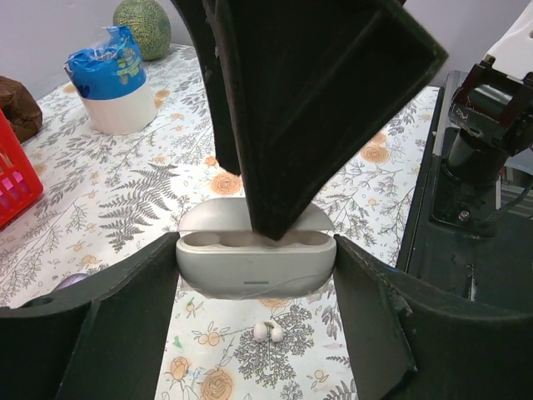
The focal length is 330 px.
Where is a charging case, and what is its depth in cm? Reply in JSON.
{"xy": [226, 262], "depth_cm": 12.7}
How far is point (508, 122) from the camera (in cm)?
31.9
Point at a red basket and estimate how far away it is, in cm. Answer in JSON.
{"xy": [21, 187], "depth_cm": 41.9}
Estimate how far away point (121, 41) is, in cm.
48.0
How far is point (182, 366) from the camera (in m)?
0.296
